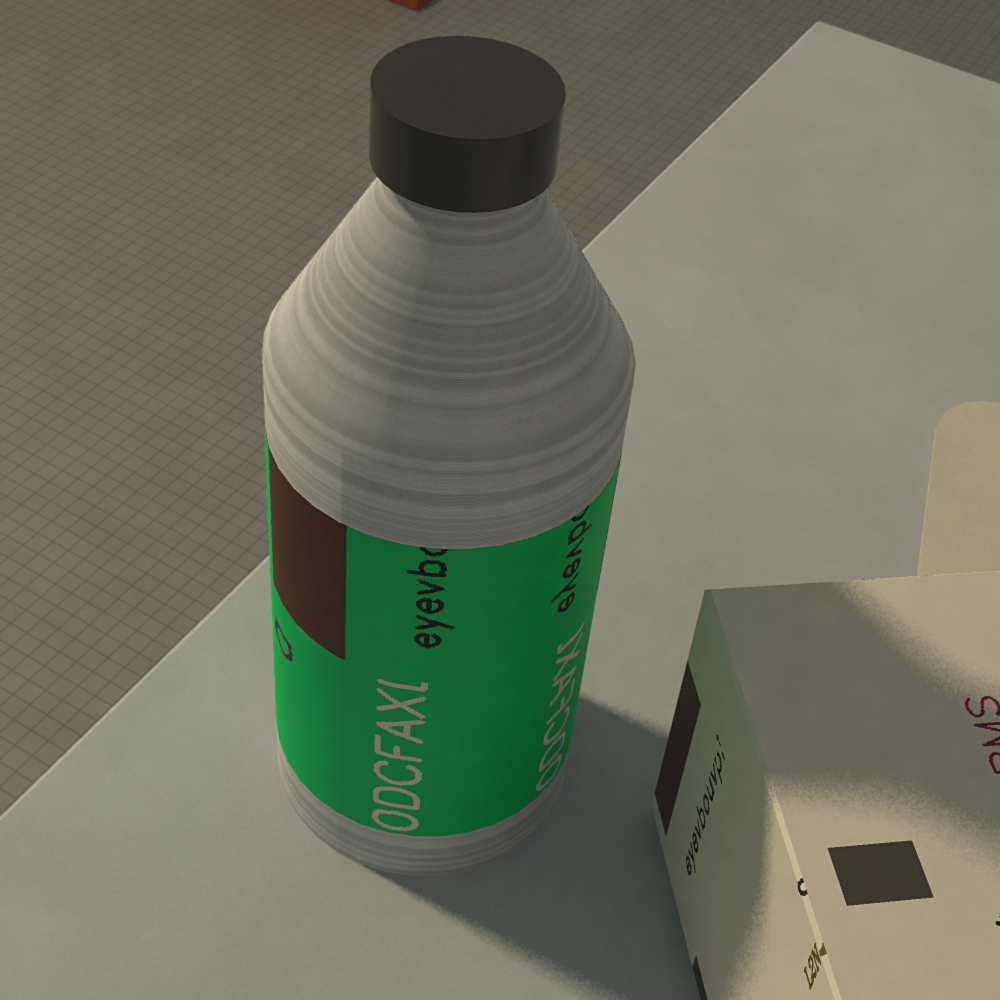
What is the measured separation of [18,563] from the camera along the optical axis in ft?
4.937

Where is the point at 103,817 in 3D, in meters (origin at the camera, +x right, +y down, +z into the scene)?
(-0.086, 0.069, 0.348)

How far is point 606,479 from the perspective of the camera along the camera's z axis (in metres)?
0.284

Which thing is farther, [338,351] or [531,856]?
[531,856]

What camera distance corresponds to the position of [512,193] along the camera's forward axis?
245mm

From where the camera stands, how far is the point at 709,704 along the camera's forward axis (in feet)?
1.010

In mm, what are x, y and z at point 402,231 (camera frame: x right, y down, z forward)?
(-15, -42, 252)

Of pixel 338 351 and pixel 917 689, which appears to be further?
pixel 917 689

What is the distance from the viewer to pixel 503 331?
255 mm

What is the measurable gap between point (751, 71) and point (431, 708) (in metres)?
2.084

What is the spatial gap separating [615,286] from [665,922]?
22.0 centimetres

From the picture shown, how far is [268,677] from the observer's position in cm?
37.8

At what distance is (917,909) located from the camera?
0.260 m

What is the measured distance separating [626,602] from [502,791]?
8.8 centimetres

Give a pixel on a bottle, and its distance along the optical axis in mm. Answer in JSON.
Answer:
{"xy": [441, 473], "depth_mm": 259}

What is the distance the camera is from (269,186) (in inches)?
77.44

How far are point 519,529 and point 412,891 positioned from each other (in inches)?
4.17

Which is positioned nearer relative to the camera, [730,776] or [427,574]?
[427,574]
